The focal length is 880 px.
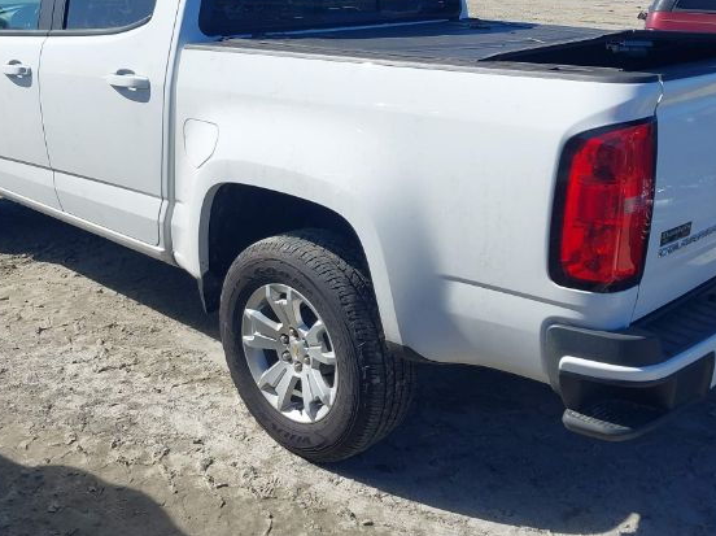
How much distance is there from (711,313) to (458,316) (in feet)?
2.54

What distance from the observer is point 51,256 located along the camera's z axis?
18.0 ft

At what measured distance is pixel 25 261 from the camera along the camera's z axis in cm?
537

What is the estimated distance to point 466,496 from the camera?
10.6 feet

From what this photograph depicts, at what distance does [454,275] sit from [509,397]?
1.35 meters

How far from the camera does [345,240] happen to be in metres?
3.15

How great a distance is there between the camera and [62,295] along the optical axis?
4.89 m

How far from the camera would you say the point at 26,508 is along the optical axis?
313 cm

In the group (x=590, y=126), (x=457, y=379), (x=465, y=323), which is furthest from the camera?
(x=457, y=379)

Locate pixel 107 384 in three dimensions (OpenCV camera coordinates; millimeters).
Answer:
(-1111, 514, 3956)

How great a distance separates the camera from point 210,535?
3.00 metres

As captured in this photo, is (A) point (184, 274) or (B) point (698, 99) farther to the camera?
(A) point (184, 274)

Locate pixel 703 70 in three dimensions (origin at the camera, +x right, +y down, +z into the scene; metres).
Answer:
(1.01, -0.58, 2.54)

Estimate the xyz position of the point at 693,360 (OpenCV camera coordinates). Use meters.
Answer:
(0.95, 0.26, 2.53)

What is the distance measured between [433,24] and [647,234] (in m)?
2.63

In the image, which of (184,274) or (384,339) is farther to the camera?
(184,274)

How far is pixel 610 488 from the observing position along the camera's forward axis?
326 centimetres

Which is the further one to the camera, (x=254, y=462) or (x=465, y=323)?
(x=254, y=462)

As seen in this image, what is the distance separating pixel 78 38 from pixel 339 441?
221 centimetres

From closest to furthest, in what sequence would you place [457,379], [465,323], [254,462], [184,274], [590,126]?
[590,126] < [465,323] < [254,462] < [457,379] < [184,274]

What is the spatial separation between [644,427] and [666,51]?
1842mm

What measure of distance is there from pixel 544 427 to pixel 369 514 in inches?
36.3

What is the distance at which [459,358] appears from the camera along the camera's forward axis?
285cm
